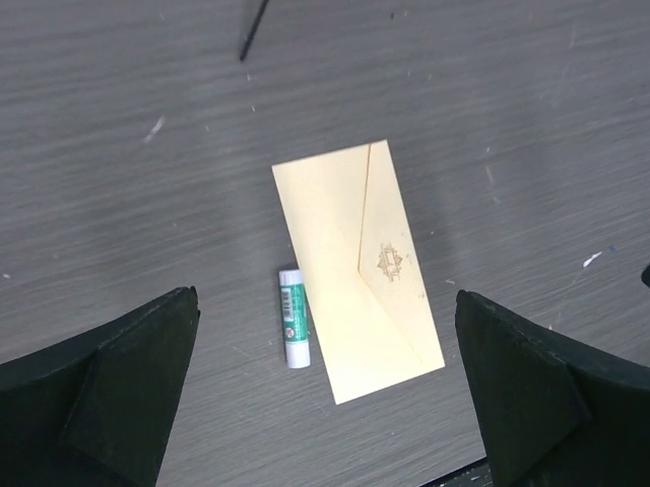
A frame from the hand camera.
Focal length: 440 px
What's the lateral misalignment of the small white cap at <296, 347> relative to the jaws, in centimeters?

left by 2.8 cm

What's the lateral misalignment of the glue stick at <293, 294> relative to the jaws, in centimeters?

left by 3.1 cm

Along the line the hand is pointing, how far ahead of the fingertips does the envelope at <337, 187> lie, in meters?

0.213 m

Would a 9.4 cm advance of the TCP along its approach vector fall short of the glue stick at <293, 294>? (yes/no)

yes

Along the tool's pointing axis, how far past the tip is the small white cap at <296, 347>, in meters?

0.089 m

